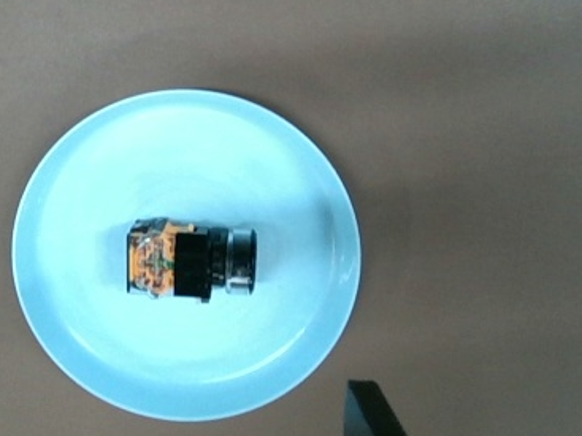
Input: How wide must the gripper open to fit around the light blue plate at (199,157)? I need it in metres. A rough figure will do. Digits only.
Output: 0.19
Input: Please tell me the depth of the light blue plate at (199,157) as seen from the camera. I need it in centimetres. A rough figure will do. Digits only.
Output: 33
